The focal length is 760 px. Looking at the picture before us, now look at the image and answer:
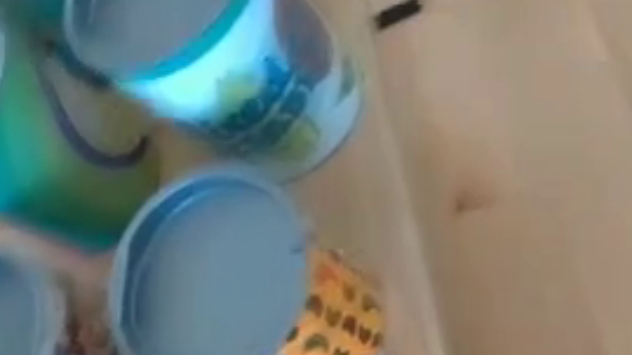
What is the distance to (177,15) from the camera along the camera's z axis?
0.218 meters

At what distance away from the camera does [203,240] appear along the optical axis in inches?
8.58

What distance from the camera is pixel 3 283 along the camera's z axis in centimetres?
24.9

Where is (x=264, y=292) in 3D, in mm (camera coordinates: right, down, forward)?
(-14, 31, 199)

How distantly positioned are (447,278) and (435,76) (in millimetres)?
118

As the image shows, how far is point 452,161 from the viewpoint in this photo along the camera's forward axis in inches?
16.44

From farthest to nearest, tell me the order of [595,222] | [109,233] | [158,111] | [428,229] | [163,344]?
[428,229], [595,222], [109,233], [158,111], [163,344]

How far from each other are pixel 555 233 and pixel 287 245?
8.45 inches

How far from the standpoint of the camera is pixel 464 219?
15.83 inches

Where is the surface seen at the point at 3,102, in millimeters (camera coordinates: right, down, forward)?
(-99, -24, 238)

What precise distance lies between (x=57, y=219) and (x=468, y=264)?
210 mm

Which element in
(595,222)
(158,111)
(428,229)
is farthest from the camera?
(428,229)

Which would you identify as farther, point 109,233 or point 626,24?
point 626,24

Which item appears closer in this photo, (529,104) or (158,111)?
(158,111)

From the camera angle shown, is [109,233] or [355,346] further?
[109,233]

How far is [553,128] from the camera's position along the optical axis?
0.401 m

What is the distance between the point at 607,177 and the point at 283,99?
0.672ft

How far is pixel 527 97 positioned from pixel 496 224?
70mm

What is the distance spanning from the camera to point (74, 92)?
10.69 inches

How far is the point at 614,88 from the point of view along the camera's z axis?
0.395 metres

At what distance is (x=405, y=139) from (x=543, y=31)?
91 millimetres

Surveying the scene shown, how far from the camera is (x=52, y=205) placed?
0.879 ft

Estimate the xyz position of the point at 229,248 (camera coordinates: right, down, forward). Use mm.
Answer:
(-24, 20, 212)
